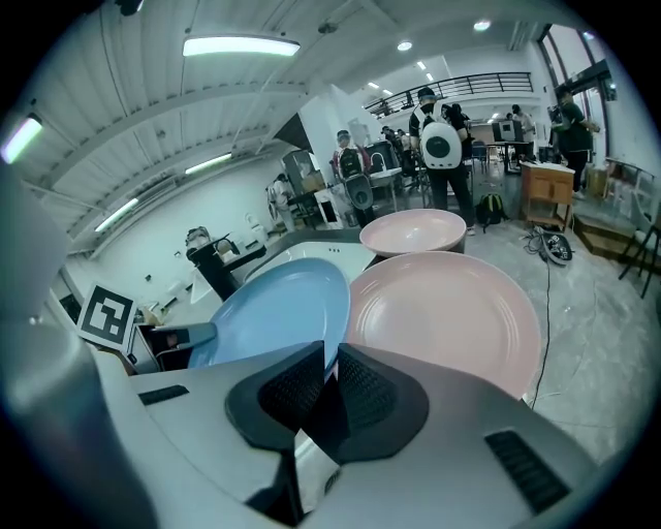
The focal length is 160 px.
Point 275,306: less than 15 cm from camera? Write 1 for yes and 0 for no.
Answer: 0
i need the depth for point 333,206
Report lengths in centimeters. Digits only.
Answer: 271.6
Of point 405,310 and point 202,168, which sits deeper in the scene?
Answer: point 202,168
From where the camera is, is point 239,155 the more distant one compared to point 346,260? Write 1 for yes and 0 for no.
Answer: 1
i need the depth for point 376,282
Report lengths in centimeters. Digits only.
Answer: 24.7
